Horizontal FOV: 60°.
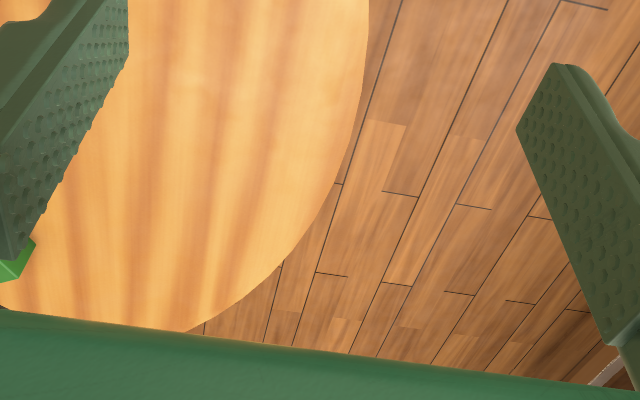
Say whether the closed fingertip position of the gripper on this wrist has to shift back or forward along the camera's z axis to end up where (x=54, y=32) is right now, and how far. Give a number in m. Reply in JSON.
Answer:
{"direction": "back", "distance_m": 0.040}

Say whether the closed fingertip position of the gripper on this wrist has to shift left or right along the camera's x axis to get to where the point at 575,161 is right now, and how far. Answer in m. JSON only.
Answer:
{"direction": "right", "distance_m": 0.052}

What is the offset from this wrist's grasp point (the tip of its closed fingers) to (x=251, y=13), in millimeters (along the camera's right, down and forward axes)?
(-50, -86, 222)

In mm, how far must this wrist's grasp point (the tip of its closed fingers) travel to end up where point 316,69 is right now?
256

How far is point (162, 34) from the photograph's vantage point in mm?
375

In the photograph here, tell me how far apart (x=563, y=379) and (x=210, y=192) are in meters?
1.73

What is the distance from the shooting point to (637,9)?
0.98m

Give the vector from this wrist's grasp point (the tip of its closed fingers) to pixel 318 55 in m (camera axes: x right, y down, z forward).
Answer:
(-0.006, -0.064, 0.242)

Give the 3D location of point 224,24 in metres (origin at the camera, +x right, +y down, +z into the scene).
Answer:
(-0.063, -0.116, 0.369)

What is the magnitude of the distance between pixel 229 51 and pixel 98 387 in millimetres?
361

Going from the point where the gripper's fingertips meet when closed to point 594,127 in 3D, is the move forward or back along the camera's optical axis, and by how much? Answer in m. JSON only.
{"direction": "back", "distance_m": 0.022}

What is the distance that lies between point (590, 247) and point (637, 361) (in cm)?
2.3

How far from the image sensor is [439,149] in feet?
3.93

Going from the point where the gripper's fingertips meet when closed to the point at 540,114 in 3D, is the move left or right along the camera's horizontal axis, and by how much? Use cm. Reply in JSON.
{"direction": "right", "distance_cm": 5.1}

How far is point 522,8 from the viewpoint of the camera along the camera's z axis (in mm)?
984

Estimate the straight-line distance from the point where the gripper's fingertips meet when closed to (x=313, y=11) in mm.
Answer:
237

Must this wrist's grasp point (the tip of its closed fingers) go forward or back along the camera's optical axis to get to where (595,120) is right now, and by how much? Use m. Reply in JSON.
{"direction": "back", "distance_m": 0.019}

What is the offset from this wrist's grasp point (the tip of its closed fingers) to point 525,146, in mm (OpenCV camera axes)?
(49, 22, 6)

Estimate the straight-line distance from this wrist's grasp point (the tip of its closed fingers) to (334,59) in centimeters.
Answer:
25.2

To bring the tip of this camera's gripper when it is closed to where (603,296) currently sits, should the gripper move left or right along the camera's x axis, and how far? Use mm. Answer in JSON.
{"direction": "right", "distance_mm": 49}
